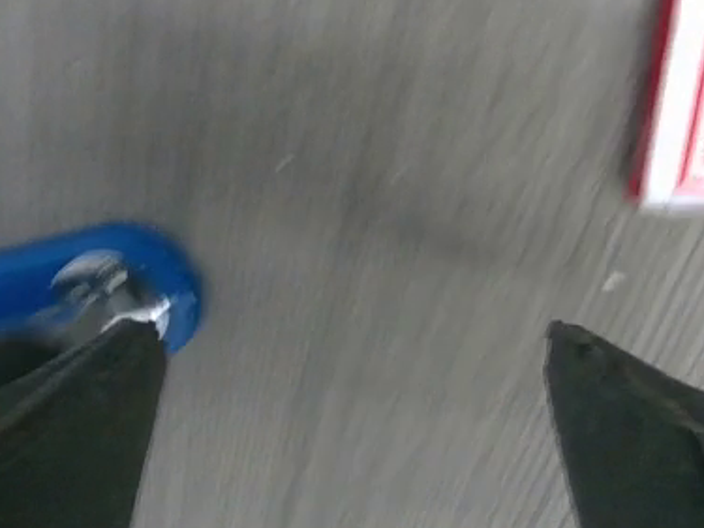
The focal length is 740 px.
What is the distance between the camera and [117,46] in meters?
0.158

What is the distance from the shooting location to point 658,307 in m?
0.164

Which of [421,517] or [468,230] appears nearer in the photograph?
[468,230]

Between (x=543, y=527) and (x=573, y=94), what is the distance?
0.117 m

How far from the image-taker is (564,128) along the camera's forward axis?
0.490ft

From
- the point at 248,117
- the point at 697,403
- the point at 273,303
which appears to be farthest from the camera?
the point at 273,303

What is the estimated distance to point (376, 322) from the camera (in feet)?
0.584

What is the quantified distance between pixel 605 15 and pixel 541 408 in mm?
93

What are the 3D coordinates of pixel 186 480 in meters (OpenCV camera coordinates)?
(-0.047, 0.061, 0.213)

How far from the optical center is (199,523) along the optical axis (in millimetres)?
220

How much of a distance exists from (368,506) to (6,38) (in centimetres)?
14.8

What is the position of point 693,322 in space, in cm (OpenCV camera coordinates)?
(7.7, 1.3, 16.4)

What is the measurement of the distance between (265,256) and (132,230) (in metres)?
0.032

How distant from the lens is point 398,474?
198mm

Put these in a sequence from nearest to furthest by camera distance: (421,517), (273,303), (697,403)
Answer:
1. (697,403)
2. (273,303)
3. (421,517)

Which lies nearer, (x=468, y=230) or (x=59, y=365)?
(x=59, y=365)

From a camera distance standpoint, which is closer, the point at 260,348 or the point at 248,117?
the point at 248,117

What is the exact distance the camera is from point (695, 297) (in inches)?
6.34

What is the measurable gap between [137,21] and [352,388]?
10.0 centimetres

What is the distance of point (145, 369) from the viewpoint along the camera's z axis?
0.140 meters

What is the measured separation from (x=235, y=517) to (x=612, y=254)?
0.428 ft

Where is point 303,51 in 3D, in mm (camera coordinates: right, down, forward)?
(-10, -44, 152)

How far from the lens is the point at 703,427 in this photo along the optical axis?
8.8 centimetres
